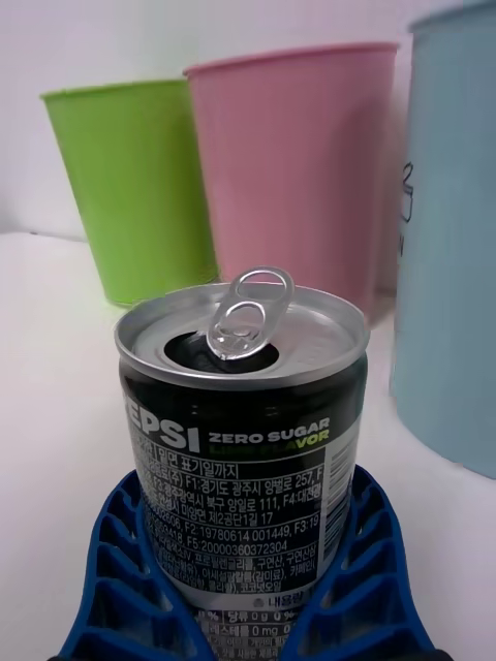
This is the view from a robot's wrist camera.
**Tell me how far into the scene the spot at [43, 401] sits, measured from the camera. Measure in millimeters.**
330 mm

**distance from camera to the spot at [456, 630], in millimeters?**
164 mm

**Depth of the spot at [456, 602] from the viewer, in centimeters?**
17.3 cm

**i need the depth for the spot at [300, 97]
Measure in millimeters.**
256 mm

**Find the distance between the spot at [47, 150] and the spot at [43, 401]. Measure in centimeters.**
51.9 cm

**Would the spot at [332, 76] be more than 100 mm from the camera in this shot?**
Yes

